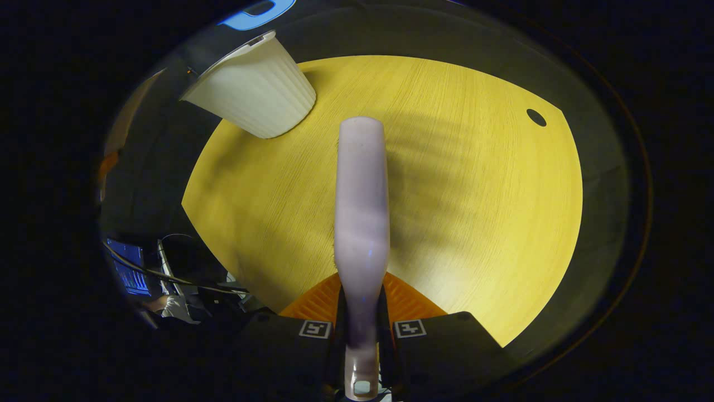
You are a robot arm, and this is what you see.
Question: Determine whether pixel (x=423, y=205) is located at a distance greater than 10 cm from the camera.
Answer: yes

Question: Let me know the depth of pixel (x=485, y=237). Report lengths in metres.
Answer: 0.164 m from the camera.

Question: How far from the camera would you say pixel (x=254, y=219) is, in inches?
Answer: About 9.1 in.

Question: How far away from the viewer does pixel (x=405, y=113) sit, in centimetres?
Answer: Close to 19.6 cm.

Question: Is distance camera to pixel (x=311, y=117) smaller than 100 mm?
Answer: no

